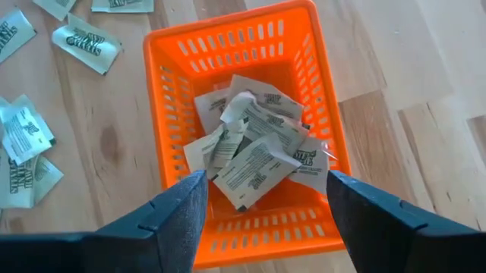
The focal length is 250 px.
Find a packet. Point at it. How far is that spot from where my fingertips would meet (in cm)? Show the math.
Where the fingertips would meet: at (270, 179), depth ~ 10.9 cm
Packet: at (80, 38), depth ~ 22.6 cm
Ahead = object depth - fingertip depth = 22.6 - 10.9 = 11.7 cm
Right of the fingertips ~ -16.4 cm
Down from the fingertips ~ -11.0 cm
Distance = sqrt(ahead**2 + right**2 + down**2) = sqrt(11.7**2 + (-16.4)**2 + (-11.0)**2) = 23.0 cm
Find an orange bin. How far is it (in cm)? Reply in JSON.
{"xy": [260, 44], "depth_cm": 18.4}
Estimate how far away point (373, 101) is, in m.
0.20
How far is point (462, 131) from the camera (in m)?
0.19
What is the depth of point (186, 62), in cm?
19.1
